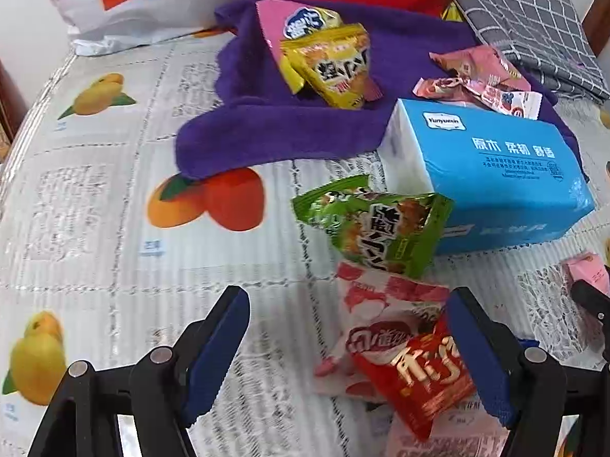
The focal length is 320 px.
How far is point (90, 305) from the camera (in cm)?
14.0
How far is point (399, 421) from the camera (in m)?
0.140
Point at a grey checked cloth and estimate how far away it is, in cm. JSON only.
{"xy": [532, 23], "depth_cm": 39.3}
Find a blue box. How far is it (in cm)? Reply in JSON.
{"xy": [514, 183], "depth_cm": 17.4}
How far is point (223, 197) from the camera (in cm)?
19.8
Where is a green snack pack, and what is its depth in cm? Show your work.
Pixel: (389, 232)
Endpoints: (292, 200), (438, 239)
Apparent size = √((438 - 292)² + (239 - 200)²) = 151 px
Physical size ≈ 8.0 cm
Depth = focal length · physical size / apparent size = 320 · 8.0 / 151 = 17.0 cm
